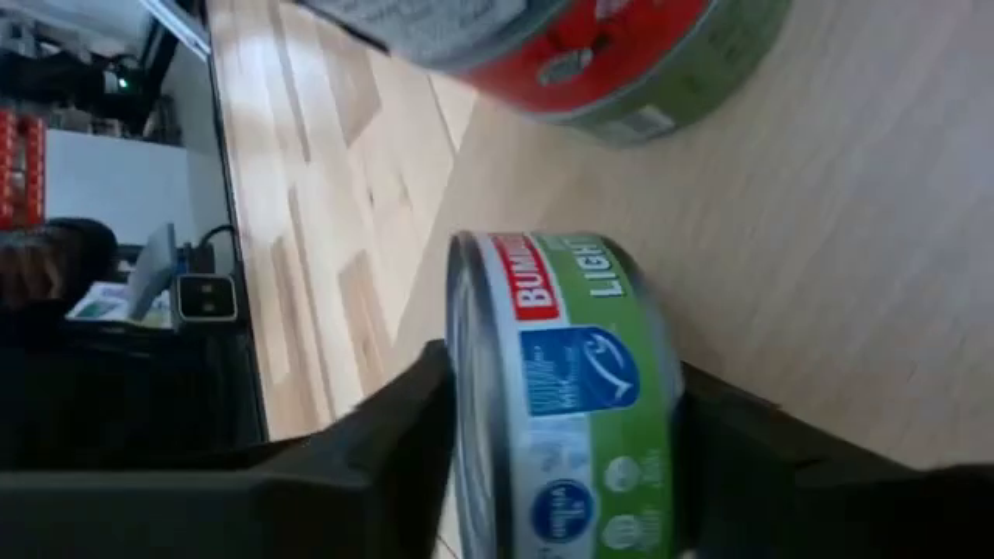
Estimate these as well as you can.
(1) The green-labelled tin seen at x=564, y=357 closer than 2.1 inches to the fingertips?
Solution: Yes
